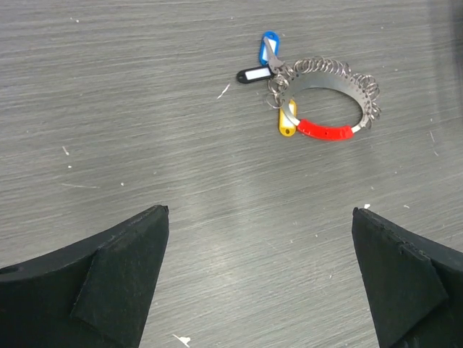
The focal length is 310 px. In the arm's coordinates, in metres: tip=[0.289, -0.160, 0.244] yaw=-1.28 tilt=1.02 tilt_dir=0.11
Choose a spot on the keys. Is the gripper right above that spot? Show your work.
Keys: at (253, 75)
Going straight down, the gripper lands at: (208, 214)
Offset right in the image ≈ 0.050 m
Offset up in the image ≈ 0.169 m
Image right, in the arm's axes = (cos(yaw), sin(yaw)) = (cos(-1.28), sin(-1.28)) = (0.287, -0.958)
Image up, in the arm's axes = (-sin(yaw), cos(yaw)) = (0.958, 0.287)
Move = offset right * image right + offset up * image up = 0.050 * (0.287, -0.958) + 0.169 * (0.958, 0.287) = (0.176, 0.001) m
Target = tip + move = (0.289, -0.160) + (0.176, 0.001) = (0.465, -0.159) m
Distance to move = sqrt(0.176^2 + 0.001^2) = 0.176 m
Lined up (within 0.02 m)? 0.176 >= 0.02, so no
